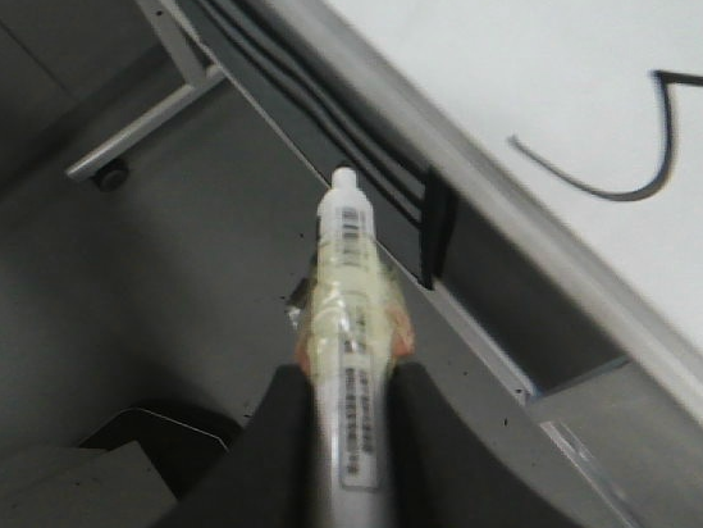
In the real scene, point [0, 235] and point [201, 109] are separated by 428 millimeters, point to point.
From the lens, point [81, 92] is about 1059 millimeters away.
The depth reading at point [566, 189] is 207 millimeters.
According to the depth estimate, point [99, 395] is 1048 millimeters from the camera.
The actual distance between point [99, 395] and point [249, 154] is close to 484 millimeters.
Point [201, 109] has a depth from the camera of 1173 millimeters.
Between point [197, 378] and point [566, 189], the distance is 921 millimeters.
